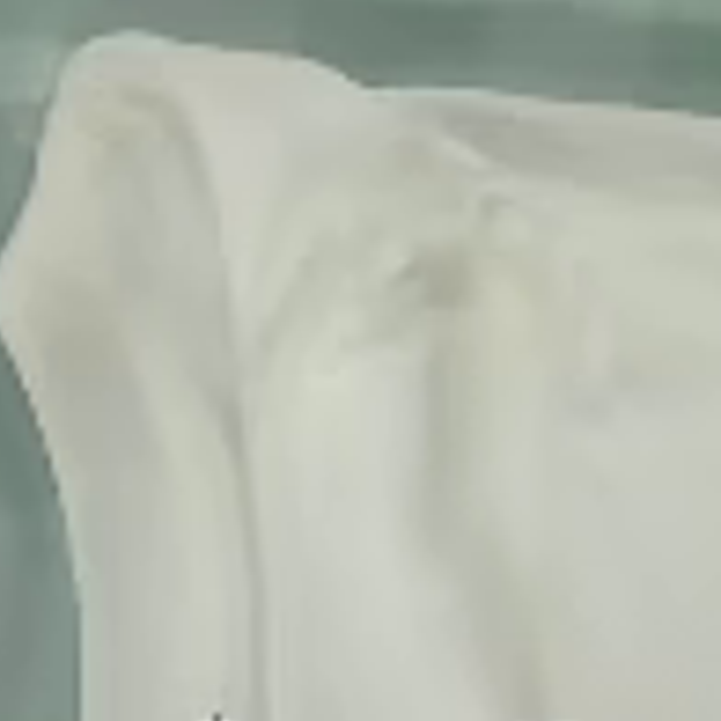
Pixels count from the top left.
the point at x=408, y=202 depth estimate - 10.8 inches
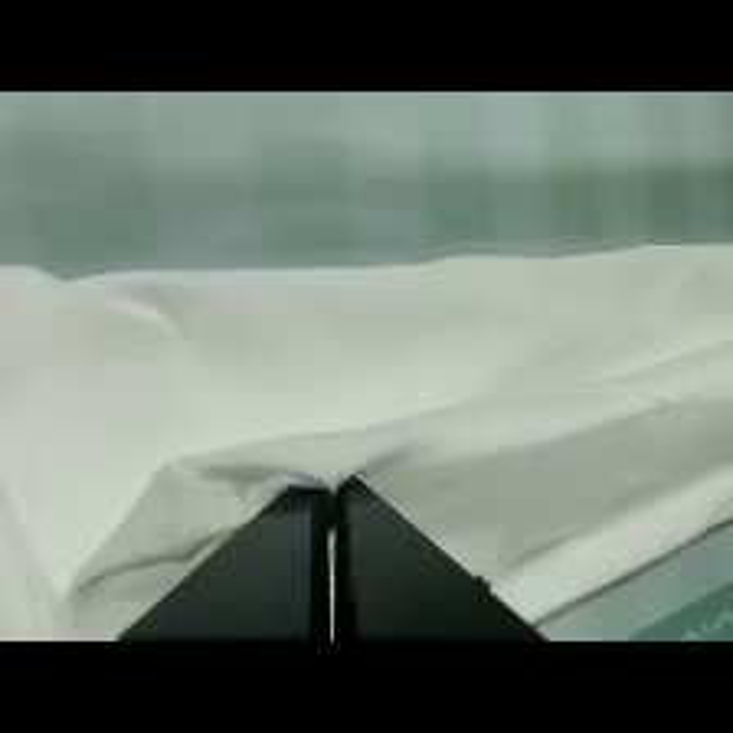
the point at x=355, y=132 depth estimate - 11.2 inches
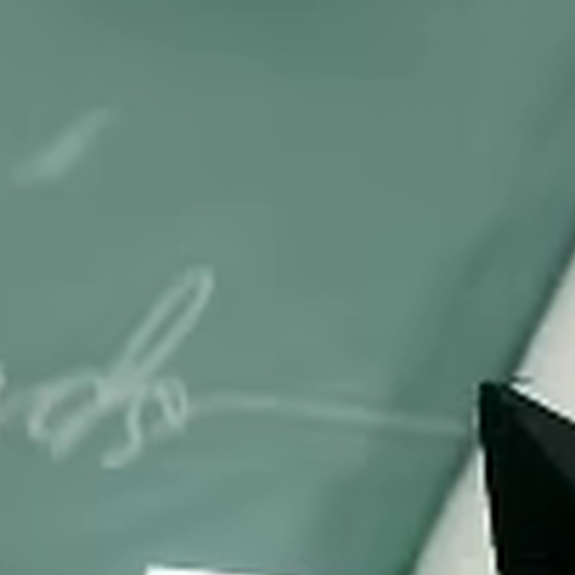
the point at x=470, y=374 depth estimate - 11.1 inches
